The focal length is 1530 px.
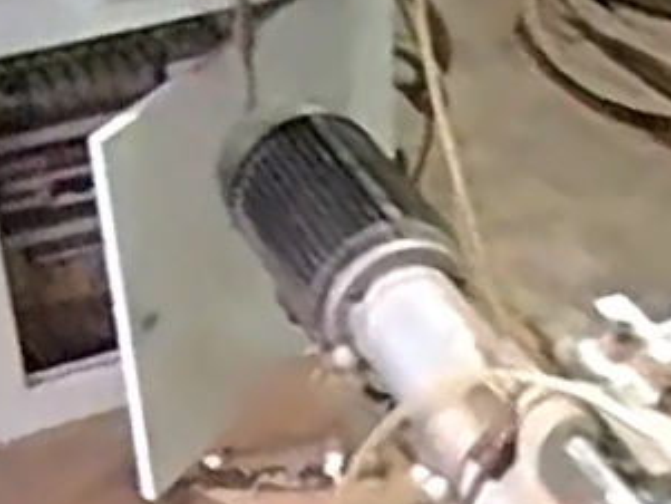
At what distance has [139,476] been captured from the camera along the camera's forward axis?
1.85m

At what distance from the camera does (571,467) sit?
832 mm

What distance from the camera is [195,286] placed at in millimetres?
1779

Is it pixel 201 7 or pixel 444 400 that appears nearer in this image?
pixel 444 400

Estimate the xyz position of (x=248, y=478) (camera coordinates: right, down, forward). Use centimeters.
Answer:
(-11.4, 29.3, 198.1)

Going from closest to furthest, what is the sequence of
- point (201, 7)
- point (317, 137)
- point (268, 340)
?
point (317, 137) < point (201, 7) < point (268, 340)

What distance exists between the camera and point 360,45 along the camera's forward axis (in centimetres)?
189.7

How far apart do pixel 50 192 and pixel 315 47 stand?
1.283 feet

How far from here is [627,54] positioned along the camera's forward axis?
2472 millimetres

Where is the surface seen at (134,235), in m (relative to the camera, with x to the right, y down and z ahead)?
(-0.223, -0.018, 1.682)

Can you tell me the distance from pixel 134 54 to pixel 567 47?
0.94 metres

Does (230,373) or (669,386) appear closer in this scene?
(669,386)

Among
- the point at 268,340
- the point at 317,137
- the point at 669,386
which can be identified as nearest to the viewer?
the point at 669,386

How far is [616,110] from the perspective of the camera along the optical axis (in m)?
2.51

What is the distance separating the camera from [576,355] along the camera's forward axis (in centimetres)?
93.3

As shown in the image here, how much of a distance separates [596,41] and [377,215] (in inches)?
59.95

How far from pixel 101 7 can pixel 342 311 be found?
720mm

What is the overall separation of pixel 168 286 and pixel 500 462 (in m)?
0.93

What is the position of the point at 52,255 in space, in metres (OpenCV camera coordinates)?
(-0.379, 0.005, 2.022)

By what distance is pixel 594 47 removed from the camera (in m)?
2.50

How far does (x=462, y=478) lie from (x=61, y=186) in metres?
1.17

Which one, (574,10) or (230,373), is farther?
(574,10)

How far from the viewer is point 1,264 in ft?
6.46
